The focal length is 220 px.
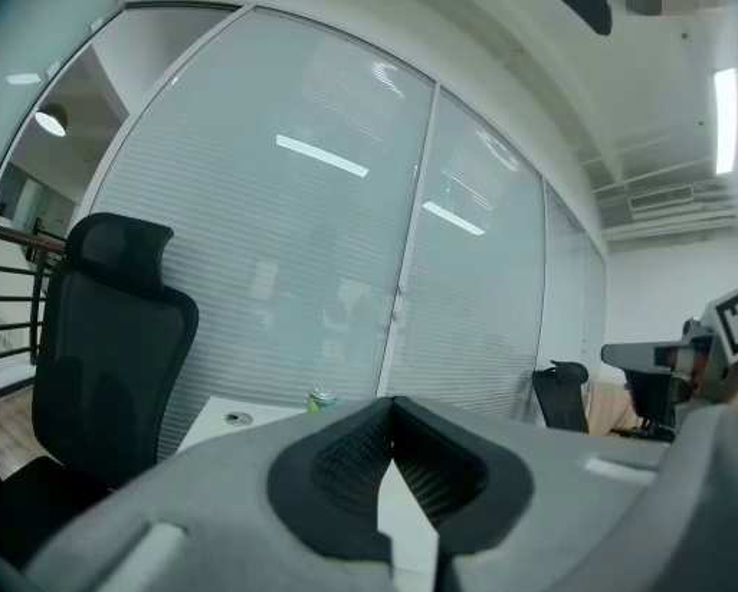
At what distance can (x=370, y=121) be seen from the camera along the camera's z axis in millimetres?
740

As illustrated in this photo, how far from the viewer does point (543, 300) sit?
116.8 centimetres

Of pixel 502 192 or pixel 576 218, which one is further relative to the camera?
pixel 576 218

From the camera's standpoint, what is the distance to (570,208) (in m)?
1.492

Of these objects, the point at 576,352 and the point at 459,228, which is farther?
the point at 576,352

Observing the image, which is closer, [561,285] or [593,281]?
[561,285]

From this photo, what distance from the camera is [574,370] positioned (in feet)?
3.205

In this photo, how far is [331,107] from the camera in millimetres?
680

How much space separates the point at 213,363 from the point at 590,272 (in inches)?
123.35

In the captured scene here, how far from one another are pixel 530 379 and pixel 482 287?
768 mm

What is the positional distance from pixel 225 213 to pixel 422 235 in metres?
0.678

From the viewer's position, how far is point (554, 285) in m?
1.255

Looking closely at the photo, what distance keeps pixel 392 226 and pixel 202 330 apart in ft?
2.282

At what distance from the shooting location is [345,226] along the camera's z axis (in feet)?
2.315

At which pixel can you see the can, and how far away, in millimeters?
[318,401], 444 millimeters

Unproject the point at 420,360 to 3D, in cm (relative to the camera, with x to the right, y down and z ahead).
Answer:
(19.5, 25.0, 79.6)

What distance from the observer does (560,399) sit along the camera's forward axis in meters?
0.960

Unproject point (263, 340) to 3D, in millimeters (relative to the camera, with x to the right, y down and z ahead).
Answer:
(-311, 131, 612)
